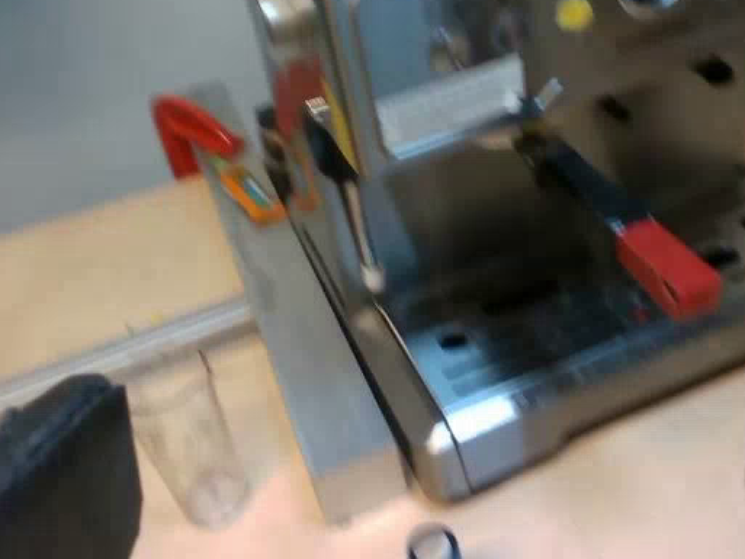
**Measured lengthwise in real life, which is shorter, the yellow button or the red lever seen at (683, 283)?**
The yellow button.

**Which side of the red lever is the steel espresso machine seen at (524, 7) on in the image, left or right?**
Left.

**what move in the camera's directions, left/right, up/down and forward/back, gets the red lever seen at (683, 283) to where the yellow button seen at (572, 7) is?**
3.8 cm left, 12.0 cm up, 3.5 cm forward.

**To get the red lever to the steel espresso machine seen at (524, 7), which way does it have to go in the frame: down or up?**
Up.

